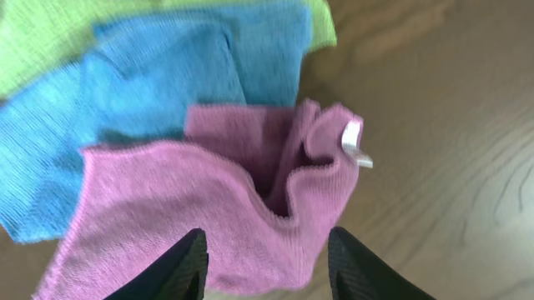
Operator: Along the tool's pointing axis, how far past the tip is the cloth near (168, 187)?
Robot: ~84 mm.
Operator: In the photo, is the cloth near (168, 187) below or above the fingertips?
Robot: Above.
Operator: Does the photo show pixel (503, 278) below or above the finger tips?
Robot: Below.
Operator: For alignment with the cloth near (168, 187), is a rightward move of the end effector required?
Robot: No.
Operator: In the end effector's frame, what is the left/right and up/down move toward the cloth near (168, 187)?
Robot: Left 66 mm and down 29 mm.
